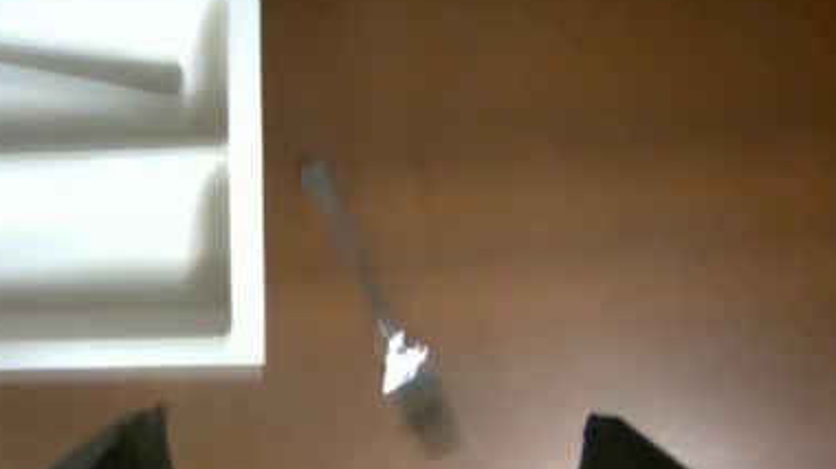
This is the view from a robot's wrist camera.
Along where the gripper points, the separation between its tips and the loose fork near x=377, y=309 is 11.6 in.
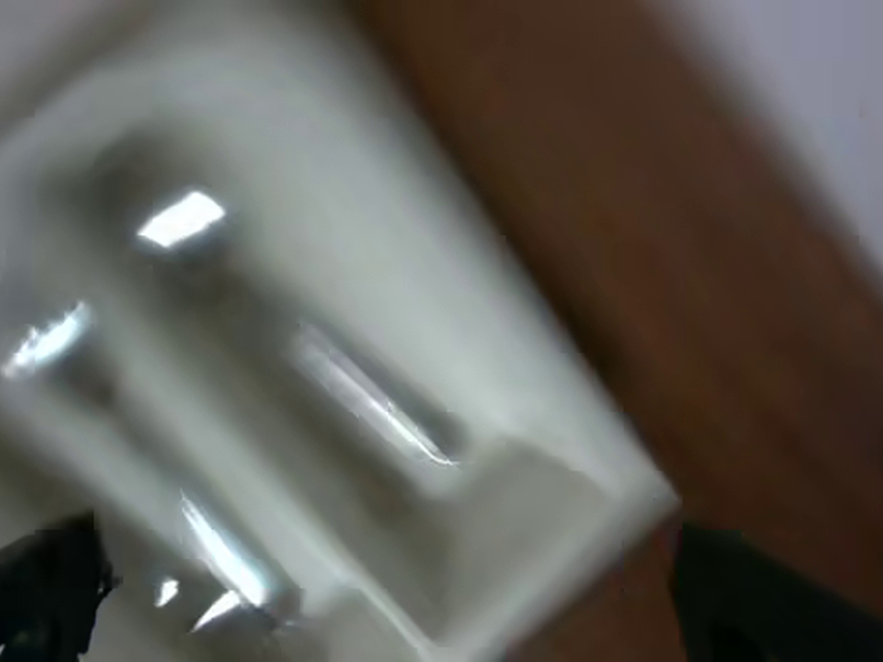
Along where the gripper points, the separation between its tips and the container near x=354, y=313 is 6.9 in.
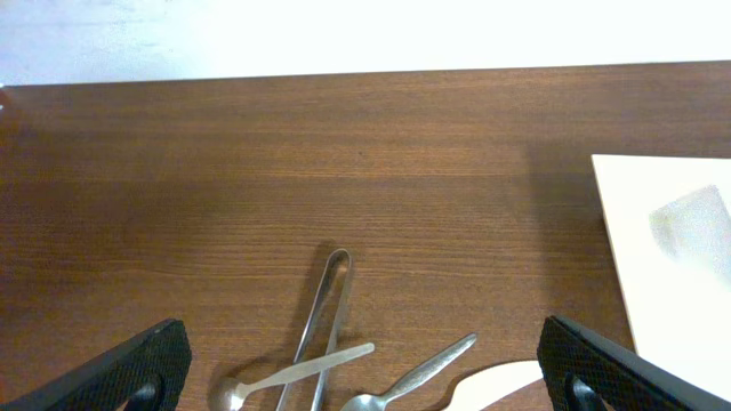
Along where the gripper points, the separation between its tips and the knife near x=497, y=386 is 4.8 in.
